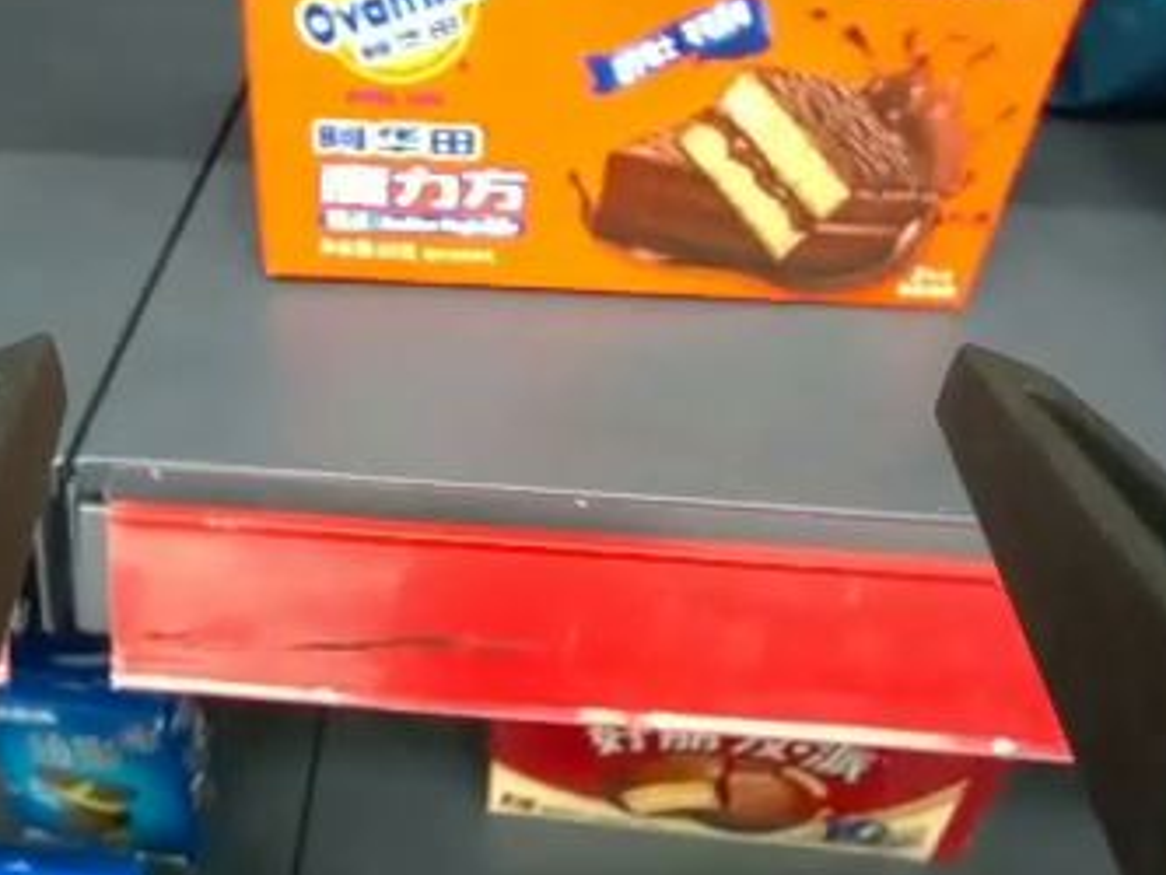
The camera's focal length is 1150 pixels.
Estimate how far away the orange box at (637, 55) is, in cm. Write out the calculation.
Physical size ≈ 18.3 cm
Opposite edges: (246, 37), (1047, 75)
Size in the image = √((1047 - 246)² + (75 - 37)²) = 802 px
Depth = focal length × physical size / size in the image = 1150 × 18.3 / 802 = 26.2 cm
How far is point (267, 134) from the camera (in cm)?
26.8
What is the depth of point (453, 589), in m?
0.238
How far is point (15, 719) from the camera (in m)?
0.557
